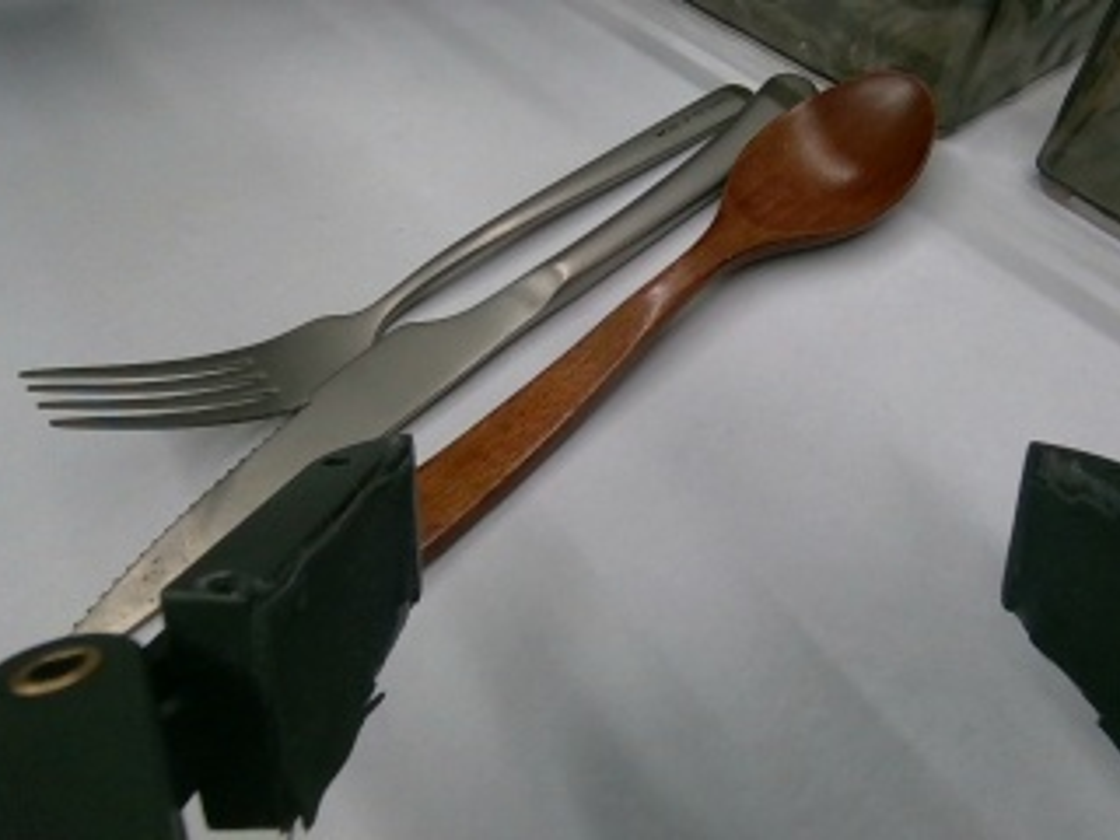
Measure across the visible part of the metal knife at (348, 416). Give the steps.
Physical size ≈ 21.2 cm
Opposite edges: (89, 610), (801, 78)
Size in the image = √((801 − 89)² + (610 − 78)²) = 889 px
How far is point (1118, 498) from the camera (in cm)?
7.8
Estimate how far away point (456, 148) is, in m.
0.22
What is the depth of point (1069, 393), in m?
0.16
